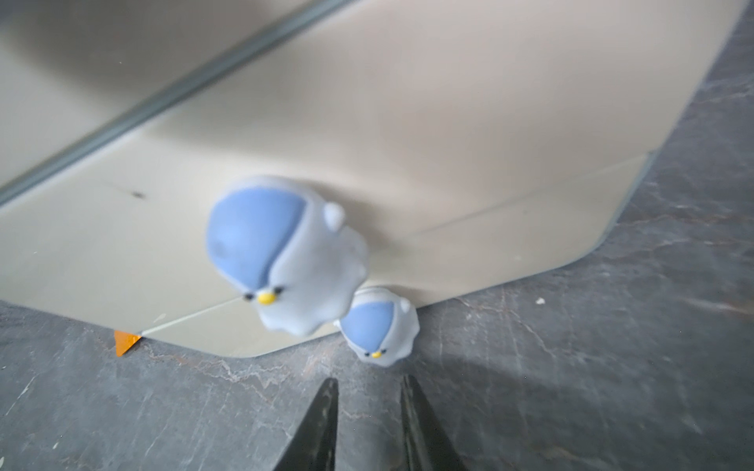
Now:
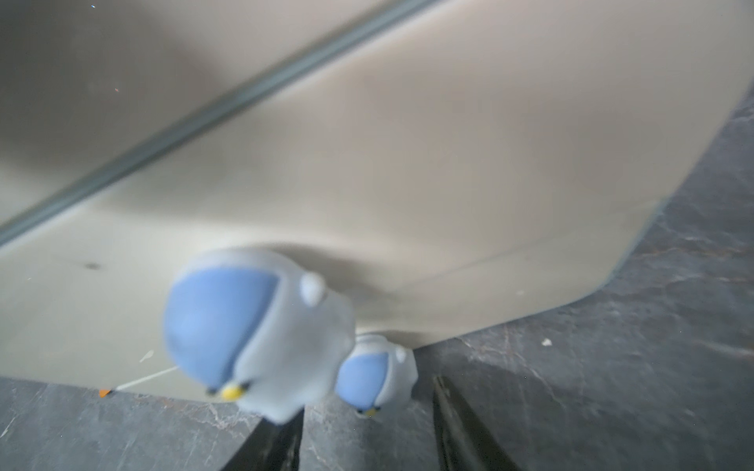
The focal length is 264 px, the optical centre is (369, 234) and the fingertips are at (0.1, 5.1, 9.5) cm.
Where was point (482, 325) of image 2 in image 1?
[481, 286]
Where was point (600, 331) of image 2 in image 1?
[591, 290]
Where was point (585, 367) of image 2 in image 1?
[574, 322]
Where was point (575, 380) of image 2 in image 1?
[565, 333]
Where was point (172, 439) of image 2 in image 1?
[187, 392]
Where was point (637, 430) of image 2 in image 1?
[618, 374]
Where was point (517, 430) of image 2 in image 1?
[509, 377]
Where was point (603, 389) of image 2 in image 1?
[589, 340]
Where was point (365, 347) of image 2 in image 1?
[372, 296]
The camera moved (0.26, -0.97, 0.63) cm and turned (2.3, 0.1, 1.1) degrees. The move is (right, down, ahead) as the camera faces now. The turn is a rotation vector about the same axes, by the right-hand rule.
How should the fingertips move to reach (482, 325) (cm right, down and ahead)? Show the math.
Same point in image 1: (481, 286)
Lens distortion: small
Corrected for the turn = (481, 286) rotated by (-2.3, -0.1, -1.1) degrees = (483, 295)
Shift in y = 295 - 325 = -30 px
Pixels from centre = 295 - 234 = 61 px
Depth = (focal length × move down - pixels from centre × move ahead) / shift = (264 × (-0.97) - 61 × 0.63) / (-30) = (-256.08 - 38.43) / (-30) = -294.51 / (-30) = 9.8 cm
Right of the camera ≈ 4.2 cm
Down from the camera ≈ 3.2 cm
From the fingertips = (right, down, depth) - fingertips = (4.2, 3.2, 9.8) - (0.1, 5.1, 9.5) = (4.1, -1.9, 0.3) cm
If I closed now, would that point be between the fingertips? maybe
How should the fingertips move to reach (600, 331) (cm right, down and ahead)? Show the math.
Same point in image 1: (591, 290)
Lens distortion: small
Corrected for the turn = (591, 290) rotated by (-2.3, -0.1, -1.1) degrees = (593, 297)
Shift in y = 297 - 331 = -34 px
Pixels from centre = 297 - 234 = 63 px
Depth = (focal length × move down - pixels from centre × move ahead) / shift = (264 × (-0.97) - 63 × 0.63) / (-34) = (-256.08 - 39.69) / (-34) = -295.77 / (-34) = 8.7 cm
Right of the camera ≈ 7.7 cm
Down from the camera ≈ 3.0 cm
From the fingertips = (right, down, depth) - fingertips = (7.7, 3.0, 8.7) - (0.1, 5.1, 9.5) = (7.6, -2.1, -0.8) cm
If I closed now, would that point be between the fingertips? no
